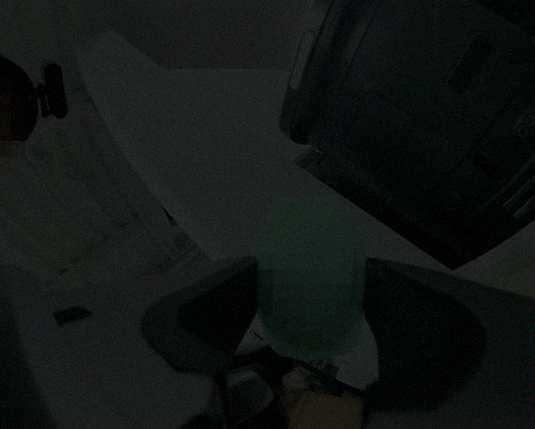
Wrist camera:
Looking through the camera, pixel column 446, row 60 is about eight inches away.
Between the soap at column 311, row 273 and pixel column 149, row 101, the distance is twenty-five inches.
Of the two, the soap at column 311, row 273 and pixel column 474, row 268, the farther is pixel column 474, row 268.
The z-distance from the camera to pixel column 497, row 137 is eight inches.
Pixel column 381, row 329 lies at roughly three inches from the camera.
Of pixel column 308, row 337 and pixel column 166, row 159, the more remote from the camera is pixel column 166, row 159.
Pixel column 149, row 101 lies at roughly twenty inches from the camera.
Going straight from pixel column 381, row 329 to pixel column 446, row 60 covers seventeen inches.
